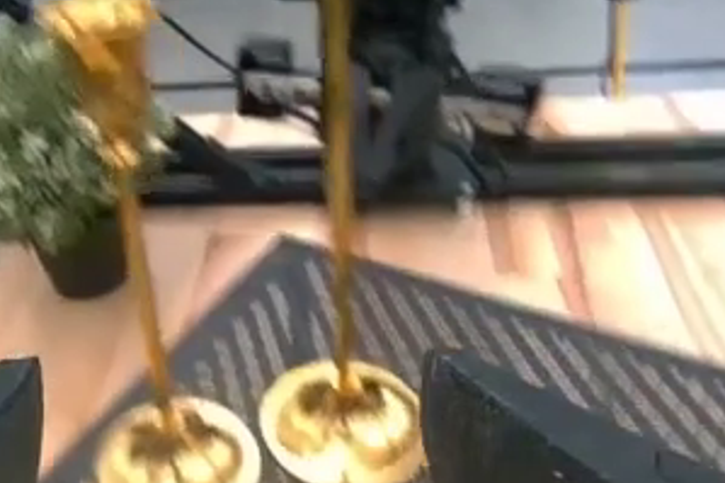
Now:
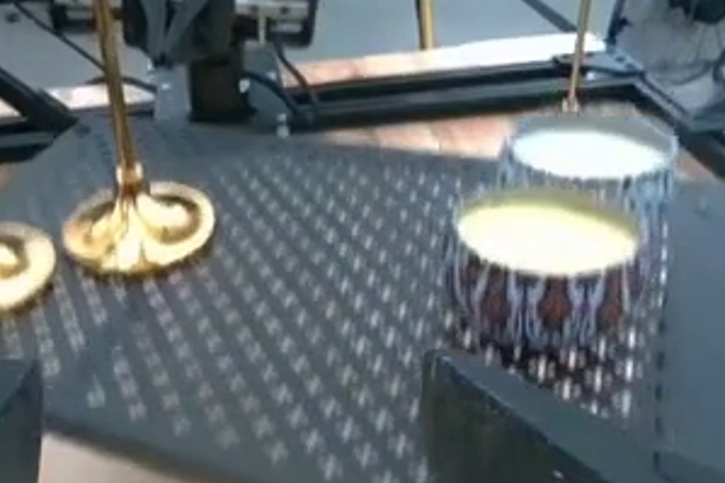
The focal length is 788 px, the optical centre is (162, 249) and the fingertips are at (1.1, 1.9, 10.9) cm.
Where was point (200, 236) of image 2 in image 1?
[413, 461]
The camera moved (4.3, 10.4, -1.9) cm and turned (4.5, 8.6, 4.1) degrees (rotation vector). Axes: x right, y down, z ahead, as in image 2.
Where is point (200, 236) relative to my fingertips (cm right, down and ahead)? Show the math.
Match in image 1: (413, 461)
Lens distortion: small
Corrected for the turn = (413, 461) rotated by (-4.5, -8.6, -4.1) degrees = (308, 505)
Disparity in y = 505 - 236 = 269 px
Pixels from centre = 505 - 249 = 256 px
Depth = (focal length * move down - pixels from centre * move ahead) / disparity = (788 * 10.4 - 256 * (-1.9)) / 269 = (8195.2 - (-486.4)) / 269 = 8681.6 / 269 = 32.3 cm
Right of the camera = (x - centre x) * depth / focal length = (200 - 162) * 32.3 / 788 = 1.6 cm
Down from the camera = (y - centre y) * depth / focal length = (236 - 249) * 32.3 / 788 = -0.5 cm
Offset = (right, down, depth) - fingertips = (1.6, -0.5, 32.3) - (1.1, 1.9, 10.9) = (0.5, -2.4, 21.4) cm
Is that point where the fingertips would close? no
